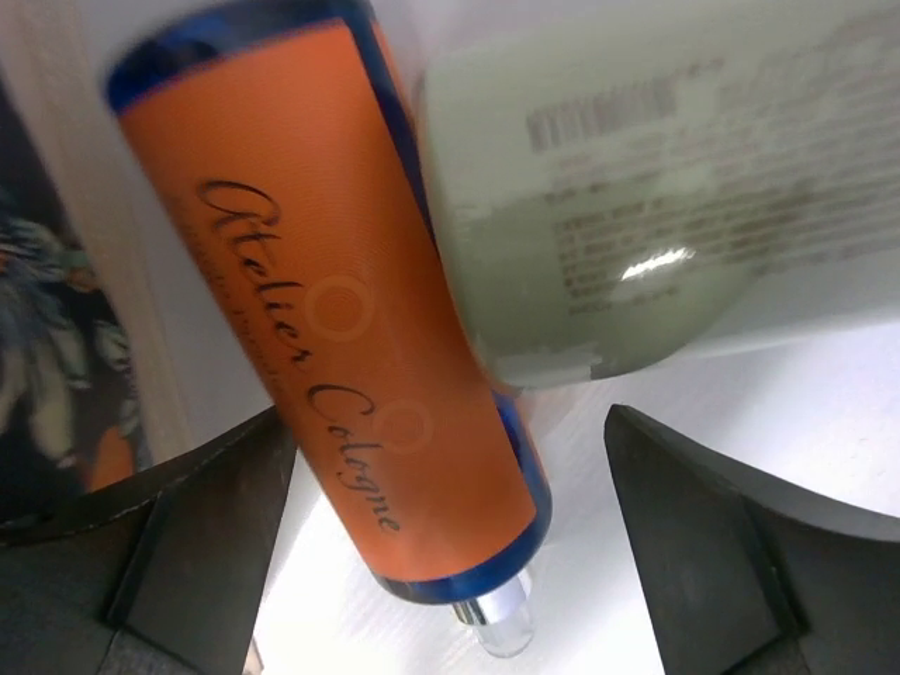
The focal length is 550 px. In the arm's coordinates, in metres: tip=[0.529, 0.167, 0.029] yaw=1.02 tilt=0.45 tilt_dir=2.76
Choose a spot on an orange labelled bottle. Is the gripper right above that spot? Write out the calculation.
Orange labelled bottle: pixel (260, 111)
Where the gripper would land: (449, 415)
Error right in the image: about -0.027 m
Error up in the image: about 0.077 m
Image right, in the arm's axes = (cos(yaw), sin(yaw)) = (cos(1.02), sin(1.02)) = (0.523, 0.852)
Image up, in the arm's axes = (-sin(yaw), cos(yaw)) = (-0.852, 0.523)
Move = error right * image right + error up * image up = -0.027 * (0.523, 0.852) + 0.077 * (-0.852, 0.523) = (-0.080, 0.017) m
Goal = tip + move = (0.529, 0.167) + (-0.080, 0.017) = (0.449, 0.184) m
Distance to move = sqrt((-0.080)^2 + 0.017^2) = 0.082 m
Lined up (within 0.02 m)? 0.082 >= 0.02, so no
